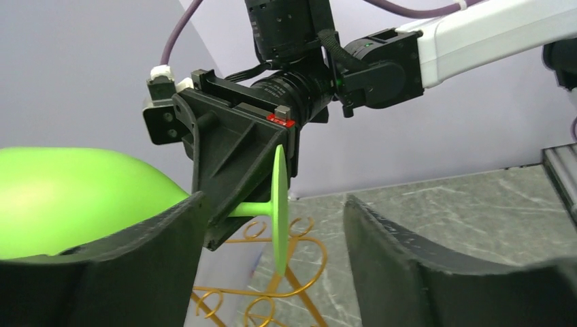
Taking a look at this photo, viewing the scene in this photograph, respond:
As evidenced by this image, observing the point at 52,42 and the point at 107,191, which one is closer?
the point at 107,191

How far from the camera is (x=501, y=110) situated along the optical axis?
26.41 inches

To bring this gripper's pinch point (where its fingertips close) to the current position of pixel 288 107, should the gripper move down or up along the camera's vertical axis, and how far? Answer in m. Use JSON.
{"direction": "up", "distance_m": 0.056}

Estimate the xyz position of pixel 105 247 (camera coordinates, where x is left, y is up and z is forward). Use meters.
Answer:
(0.050, -0.022, 0.079)

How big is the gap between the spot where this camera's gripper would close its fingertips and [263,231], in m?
0.770

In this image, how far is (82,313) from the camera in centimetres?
6.1

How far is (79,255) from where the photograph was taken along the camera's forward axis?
2.79 inches

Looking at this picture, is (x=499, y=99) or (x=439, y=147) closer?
(x=499, y=99)

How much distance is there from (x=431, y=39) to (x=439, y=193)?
576 millimetres

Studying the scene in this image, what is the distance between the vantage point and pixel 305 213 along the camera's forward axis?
3.034 ft

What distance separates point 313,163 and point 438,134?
1.207 ft

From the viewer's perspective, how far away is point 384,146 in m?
0.824

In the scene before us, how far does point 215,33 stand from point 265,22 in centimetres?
60.7

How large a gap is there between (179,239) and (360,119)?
29.31 inches

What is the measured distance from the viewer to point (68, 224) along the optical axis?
145mm

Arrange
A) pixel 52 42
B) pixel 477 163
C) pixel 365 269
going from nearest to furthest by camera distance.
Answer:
1. pixel 365 269
2. pixel 52 42
3. pixel 477 163

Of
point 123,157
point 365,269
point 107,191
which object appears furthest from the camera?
point 123,157

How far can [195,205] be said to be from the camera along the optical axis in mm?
128

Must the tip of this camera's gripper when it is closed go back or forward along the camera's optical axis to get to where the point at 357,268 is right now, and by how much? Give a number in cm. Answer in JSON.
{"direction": "back", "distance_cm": 3.0}

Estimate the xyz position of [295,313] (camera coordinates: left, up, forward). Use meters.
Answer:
(-0.018, -0.334, 0.659)

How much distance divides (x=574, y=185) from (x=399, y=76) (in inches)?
23.47

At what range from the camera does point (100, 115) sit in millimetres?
548

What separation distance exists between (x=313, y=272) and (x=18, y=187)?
0.665 m

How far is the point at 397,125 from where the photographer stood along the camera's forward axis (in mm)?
773

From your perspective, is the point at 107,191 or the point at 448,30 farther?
the point at 448,30

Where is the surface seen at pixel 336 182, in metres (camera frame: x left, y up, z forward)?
(-0.159, -0.057, 0.962)

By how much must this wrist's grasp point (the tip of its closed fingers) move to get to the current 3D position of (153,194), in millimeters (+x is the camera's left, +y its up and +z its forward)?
(71, 1, 19)
